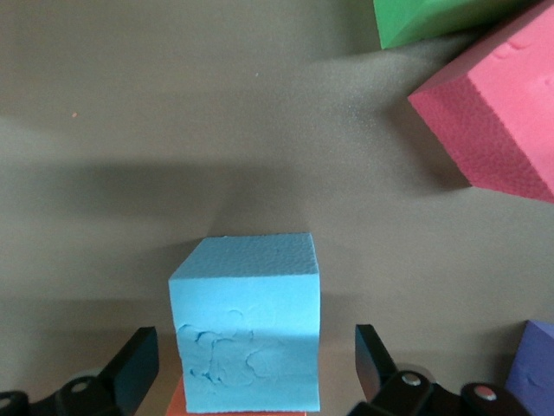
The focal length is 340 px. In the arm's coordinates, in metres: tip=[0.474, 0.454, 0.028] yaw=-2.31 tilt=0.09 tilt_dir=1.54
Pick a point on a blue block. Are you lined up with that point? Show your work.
Blue block: at (248, 321)
Where the gripper would land: (256, 331)
Gap right in the picture ≈ 0.001 m
Gap up in the picture ≈ 0.023 m
Picture right, in the arm's axes = (cos(yaw), sin(yaw)) = (cos(-2.31), sin(-2.31)) = (-0.674, -0.739)
Picture up, in the arm's axes = (-sin(yaw), cos(yaw)) = (0.739, -0.674)
Move = gap right × picture right + gap up × picture up = 0.001 × (-0.674, -0.739) + 0.023 × (0.739, -0.674) = (0.016, -0.016) m
Target = tip + move = (0.474, 0.454) + (0.016, -0.016) = (0.490, 0.438) m
Length of the move = √(0.016² + (-0.016)²) = 0.023 m
Lined up (within 0.02 m)? 0.023 ≥ 0.02, so no
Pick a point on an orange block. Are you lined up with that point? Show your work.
Orange block: at (178, 400)
Where the gripper would land: (256, 331)
Gap right in the picture ≈ -0.042 m
Gap up in the picture ≈ -0.041 m
Picture right, in the arm's axes = (cos(yaw), sin(yaw)) = (cos(-2.31), sin(-2.31)) = (-0.674, -0.739)
Picture up, in the arm's axes = (-sin(yaw), cos(yaw)) = (0.739, -0.674)
Move = gap right × picture right + gap up × picture up = -0.042 × (-0.674, -0.739) + (-0.041) × (0.739, -0.674) = (-0.002, 0.059) m
Target = tip + move = (0.474, 0.454) + (-0.002, 0.059) = (0.472, 0.513) m
Length of the move = √((-0.002)² + 0.059²) = 0.059 m
Lined up (within 0.02 m)? 0.059 ≥ 0.02, so no
